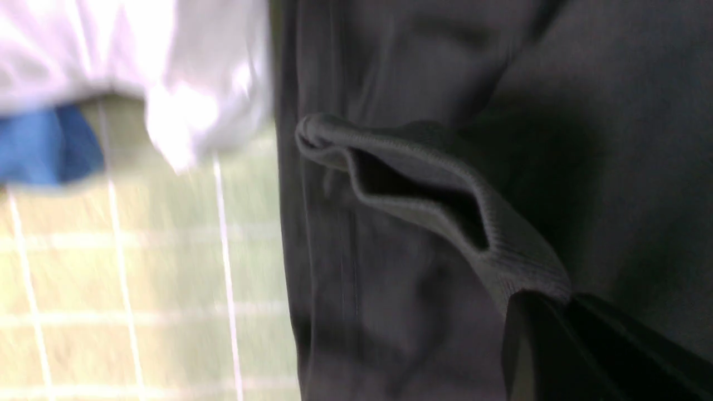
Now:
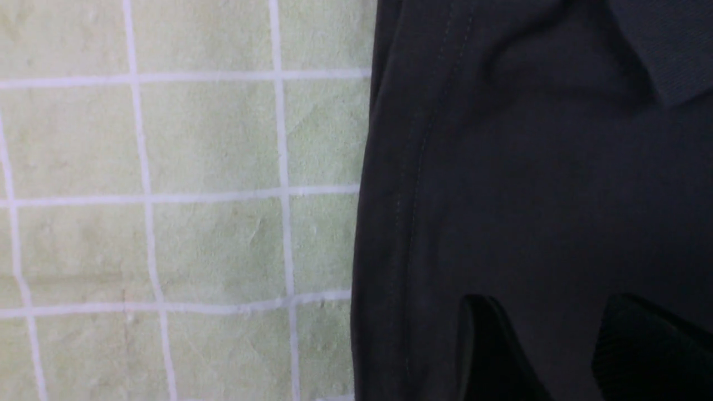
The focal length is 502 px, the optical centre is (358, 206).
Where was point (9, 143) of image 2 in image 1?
out of view
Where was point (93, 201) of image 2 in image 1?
out of view
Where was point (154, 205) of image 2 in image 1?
out of view
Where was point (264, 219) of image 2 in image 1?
out of view
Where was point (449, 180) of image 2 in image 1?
out of view
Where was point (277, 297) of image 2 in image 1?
out of view
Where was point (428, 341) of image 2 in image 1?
out of view
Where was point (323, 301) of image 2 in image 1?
out of view
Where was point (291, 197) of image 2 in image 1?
out of view
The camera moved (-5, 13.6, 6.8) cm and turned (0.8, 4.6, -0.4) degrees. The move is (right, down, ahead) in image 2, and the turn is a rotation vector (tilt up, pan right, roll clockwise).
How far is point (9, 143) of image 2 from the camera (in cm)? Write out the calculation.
Same point in image 1: out of view, so can't triangulate
Estimated depth ≈ 17.1 cm
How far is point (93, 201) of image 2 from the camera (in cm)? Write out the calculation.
Same point in image 1: out of view, so can't triangulate
Estimated depth ≈ 17.5 cm
